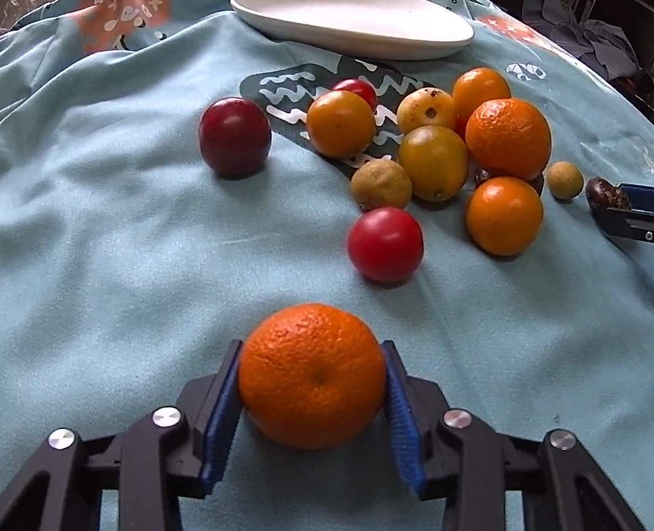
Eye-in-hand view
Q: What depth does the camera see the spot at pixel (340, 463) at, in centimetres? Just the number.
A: 11
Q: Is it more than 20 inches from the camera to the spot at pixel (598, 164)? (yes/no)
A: No.
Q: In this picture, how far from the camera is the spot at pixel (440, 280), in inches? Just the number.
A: 6
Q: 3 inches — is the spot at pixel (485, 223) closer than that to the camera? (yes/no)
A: No.
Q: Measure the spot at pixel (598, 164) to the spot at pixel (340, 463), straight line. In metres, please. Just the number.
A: 0.30
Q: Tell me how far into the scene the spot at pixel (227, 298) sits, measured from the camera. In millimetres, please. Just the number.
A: 138
